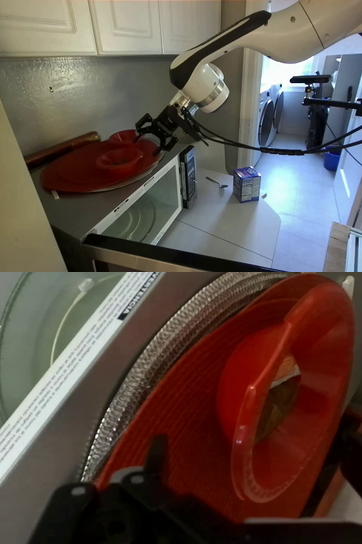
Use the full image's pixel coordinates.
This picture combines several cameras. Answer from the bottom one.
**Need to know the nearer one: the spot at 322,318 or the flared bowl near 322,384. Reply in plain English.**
Going with the spot at 322,318.

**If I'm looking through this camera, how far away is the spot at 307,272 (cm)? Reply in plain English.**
Approximately 27.5 cm.

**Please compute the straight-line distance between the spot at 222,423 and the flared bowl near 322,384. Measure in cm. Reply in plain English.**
~9.6 cm

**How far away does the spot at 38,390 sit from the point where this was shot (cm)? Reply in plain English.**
I'd estimate 17.6 cm.

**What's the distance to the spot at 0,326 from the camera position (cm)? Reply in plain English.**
35.5 cm or so.

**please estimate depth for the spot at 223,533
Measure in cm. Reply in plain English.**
8.3 cm.

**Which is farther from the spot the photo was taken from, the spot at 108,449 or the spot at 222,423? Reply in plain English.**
The spot at 222,423, by depth.

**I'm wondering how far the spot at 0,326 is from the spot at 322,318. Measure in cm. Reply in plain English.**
Close to 31.6 cm.

